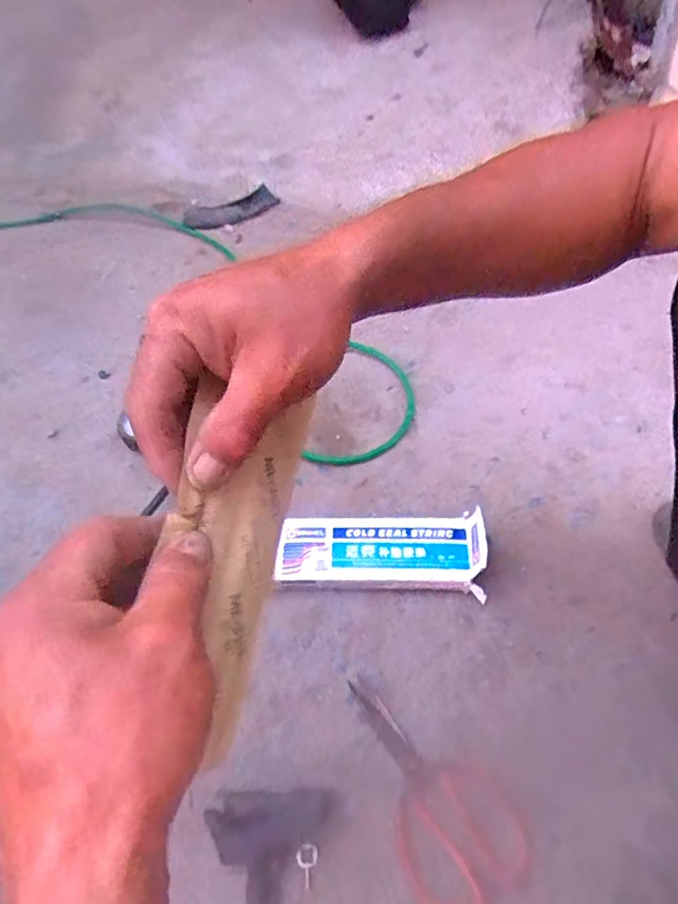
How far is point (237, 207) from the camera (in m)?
1.024
